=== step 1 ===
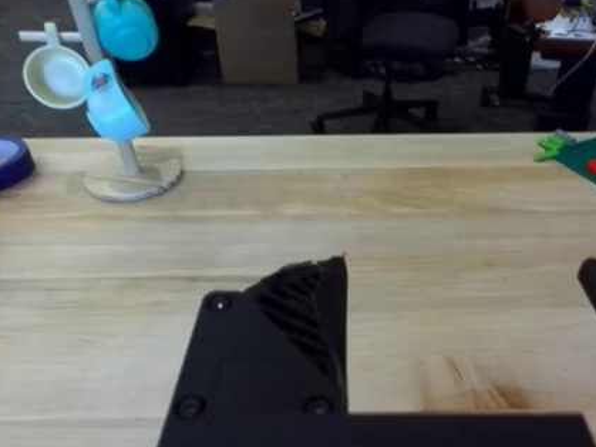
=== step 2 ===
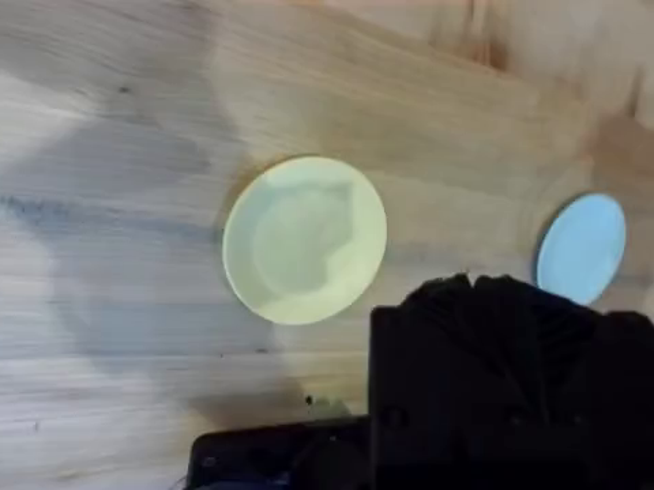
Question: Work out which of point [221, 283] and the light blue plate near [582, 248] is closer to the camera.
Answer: That's point [221, 283].

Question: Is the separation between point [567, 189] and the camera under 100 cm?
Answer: yes

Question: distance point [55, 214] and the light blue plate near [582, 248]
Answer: It's about 42.2 cm.

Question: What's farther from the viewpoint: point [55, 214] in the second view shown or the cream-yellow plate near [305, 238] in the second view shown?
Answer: The cream-yellow plate near [305, 238] in the second view shown is farther.

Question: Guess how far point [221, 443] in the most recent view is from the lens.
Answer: Roughly 34.4 cm.

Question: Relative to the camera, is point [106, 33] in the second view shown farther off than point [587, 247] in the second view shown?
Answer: no

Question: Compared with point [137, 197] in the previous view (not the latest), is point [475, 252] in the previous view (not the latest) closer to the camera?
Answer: yes

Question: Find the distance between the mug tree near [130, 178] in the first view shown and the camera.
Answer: 58.1 cm.

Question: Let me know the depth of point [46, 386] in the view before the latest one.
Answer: Close to 37.0 cm.

